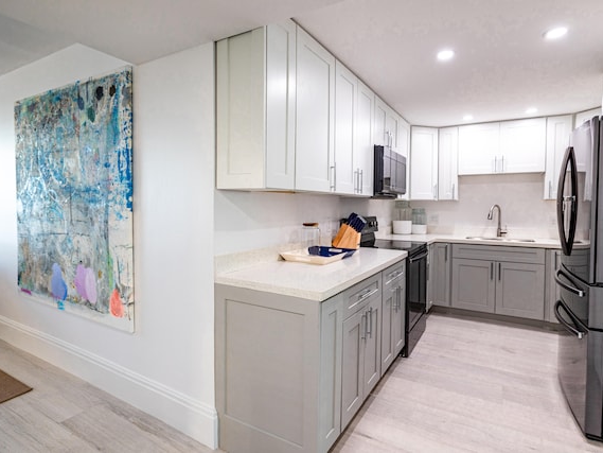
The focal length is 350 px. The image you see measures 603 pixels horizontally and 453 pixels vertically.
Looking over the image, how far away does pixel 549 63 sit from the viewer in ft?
8.32

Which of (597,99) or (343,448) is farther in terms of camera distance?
(597,99)

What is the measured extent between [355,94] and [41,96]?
8.02ft

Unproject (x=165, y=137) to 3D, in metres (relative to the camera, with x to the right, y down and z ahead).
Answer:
(-0.79, -0.52, 2.04)

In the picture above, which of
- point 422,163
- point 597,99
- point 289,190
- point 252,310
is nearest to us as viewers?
point 252,310

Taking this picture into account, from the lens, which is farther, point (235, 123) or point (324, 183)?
point (324, 183)

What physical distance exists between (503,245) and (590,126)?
2.20m

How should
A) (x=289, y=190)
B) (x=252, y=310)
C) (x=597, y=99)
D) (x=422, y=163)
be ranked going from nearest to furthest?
(x=252, y=310), (x=289, y=190), (x=597, y=99), (x=422, y=163)

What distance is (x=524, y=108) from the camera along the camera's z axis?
145 inches

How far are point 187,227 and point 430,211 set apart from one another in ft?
12.8

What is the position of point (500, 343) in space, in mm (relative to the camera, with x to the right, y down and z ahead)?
(1944, 1137, 3397)

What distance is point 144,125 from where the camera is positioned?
2130 mm

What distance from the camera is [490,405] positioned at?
2.32 m

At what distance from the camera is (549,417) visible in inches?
86.6

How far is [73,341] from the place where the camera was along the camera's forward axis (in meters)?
2.64

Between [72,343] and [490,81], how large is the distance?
392 centimetres

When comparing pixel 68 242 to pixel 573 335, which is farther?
pixel 68 242

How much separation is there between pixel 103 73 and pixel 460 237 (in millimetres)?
4283

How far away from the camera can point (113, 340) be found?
237cm

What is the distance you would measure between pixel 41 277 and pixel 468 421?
326cm

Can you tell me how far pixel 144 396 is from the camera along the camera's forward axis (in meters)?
2.20

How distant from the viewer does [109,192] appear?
228 cm

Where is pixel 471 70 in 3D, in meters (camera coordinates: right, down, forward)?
(1.30, -1.20, 2.68)
